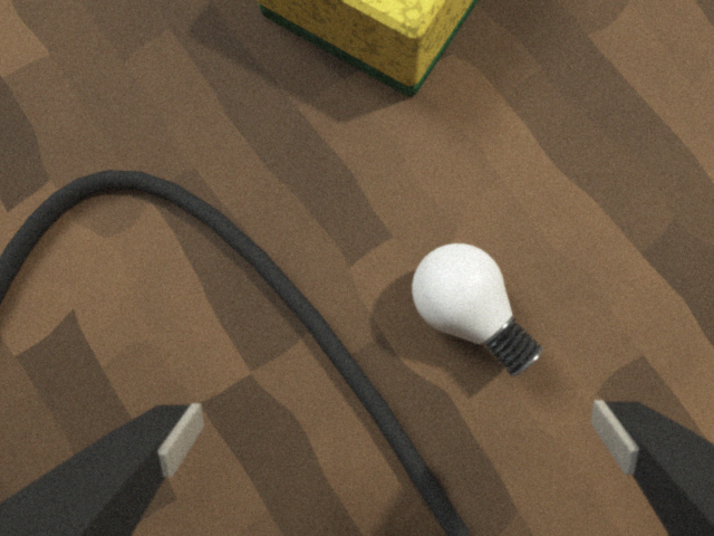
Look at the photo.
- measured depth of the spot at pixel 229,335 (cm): 16.6
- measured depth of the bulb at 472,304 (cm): 13.4
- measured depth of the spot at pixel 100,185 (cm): 17.4
